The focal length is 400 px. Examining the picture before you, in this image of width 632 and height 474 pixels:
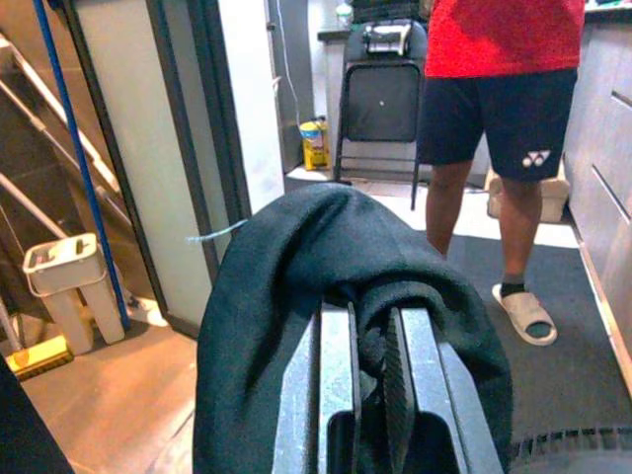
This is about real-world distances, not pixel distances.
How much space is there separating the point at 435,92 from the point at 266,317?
40.99 inches

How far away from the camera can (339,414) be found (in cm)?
6.8

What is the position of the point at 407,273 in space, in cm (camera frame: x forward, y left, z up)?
(9.6, -2.2, -0.9)

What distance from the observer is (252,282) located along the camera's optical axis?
11.1 centimetres

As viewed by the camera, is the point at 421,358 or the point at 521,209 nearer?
the point at 421,358

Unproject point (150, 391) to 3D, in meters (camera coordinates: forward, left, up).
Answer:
(1.084, 0.451, -0.420)

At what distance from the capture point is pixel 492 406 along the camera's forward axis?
0.10m

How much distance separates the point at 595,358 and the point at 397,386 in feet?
4.08

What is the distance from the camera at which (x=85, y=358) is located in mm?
1215

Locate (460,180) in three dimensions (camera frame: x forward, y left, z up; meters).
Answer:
(1.145, -0.410, 0.159)

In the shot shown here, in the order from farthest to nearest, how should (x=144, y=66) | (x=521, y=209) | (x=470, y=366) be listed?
1. (x=521, y=209)
2. (x=144, y=66)
3. (x=470, y=366)

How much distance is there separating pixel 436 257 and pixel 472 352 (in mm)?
25

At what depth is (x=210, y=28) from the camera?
88.0cm

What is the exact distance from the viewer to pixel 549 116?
3.026 feet

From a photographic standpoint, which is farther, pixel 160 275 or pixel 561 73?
pixel 160 275

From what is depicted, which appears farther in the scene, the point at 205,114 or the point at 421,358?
the point at 205,114

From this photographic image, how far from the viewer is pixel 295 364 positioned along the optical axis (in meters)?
0.08

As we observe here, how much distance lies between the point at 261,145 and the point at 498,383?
107.6cm

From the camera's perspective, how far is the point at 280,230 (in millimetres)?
110

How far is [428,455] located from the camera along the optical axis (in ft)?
0.23

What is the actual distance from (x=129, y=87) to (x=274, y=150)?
415 millimetres

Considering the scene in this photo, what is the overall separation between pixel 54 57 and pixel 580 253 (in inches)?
70.44

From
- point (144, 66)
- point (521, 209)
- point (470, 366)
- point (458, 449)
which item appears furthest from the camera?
point (521, 209)
